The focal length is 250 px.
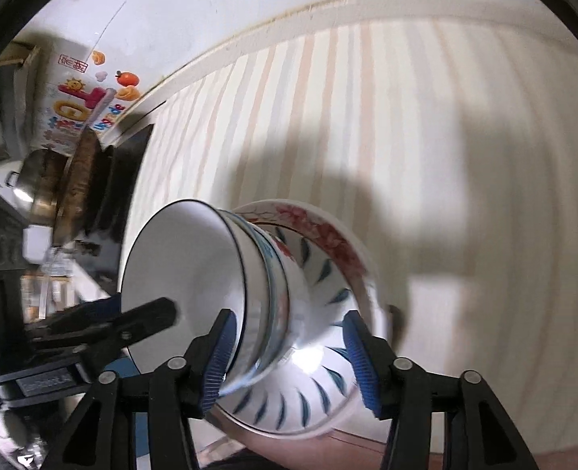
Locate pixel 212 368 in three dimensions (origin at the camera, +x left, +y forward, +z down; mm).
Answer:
(25, 73, 44)

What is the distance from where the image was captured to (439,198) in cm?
16.7

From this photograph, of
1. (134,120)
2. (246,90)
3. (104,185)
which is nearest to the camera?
(246,90)

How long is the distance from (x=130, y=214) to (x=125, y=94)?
0.996ft

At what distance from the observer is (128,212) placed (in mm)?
430

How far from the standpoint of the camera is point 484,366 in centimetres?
12.3

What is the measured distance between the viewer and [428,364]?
5.80 inches

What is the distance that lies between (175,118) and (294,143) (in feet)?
0.959

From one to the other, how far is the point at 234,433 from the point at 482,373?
263mm

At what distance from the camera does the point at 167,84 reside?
398mm

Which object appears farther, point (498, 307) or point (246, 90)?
point (246, 90)

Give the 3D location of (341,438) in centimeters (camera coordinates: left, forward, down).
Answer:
(-4.6, 16.5, 17.8)

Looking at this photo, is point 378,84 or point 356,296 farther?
point 378,84

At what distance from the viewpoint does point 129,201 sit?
43.5 centimetres

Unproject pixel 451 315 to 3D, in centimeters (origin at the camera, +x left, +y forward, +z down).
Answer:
(-11.7, 14.7, 5.6)

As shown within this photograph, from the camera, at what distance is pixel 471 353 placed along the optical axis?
0.132 m

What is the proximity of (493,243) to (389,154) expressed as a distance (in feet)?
0.367

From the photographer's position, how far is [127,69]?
345 millimetres

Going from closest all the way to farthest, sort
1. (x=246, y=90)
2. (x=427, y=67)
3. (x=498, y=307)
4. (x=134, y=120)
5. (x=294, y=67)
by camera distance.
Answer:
1. (x=498, y=307)
2. (x=427, y=67)
3. (x=294, y=67)
4. (x=246, y=90)
5. (x=134, y=120)

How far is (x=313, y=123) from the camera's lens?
23.8 centimetres

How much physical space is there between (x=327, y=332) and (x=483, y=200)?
156 mm

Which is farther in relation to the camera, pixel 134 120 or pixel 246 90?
pixel 134 120

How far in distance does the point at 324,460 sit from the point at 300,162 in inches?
11.52
